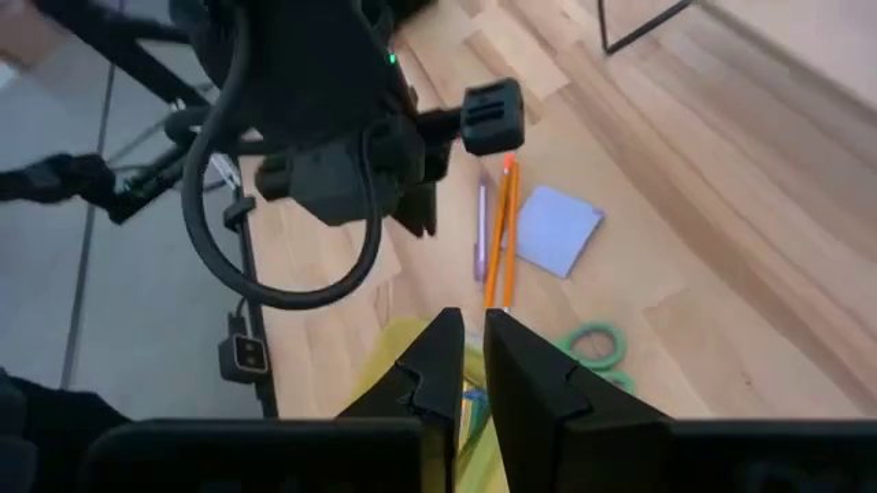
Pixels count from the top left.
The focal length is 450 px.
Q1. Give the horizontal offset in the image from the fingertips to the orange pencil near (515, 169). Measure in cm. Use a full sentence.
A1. Taken left-right from the claw, the orange pencil near (515, 169) is located 7.5 cm to the right.

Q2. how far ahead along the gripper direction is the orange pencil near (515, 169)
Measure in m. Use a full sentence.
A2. Along the tool axis, the orange pencil near (515, 169) sits beyond the tool tip by 0.385 m.

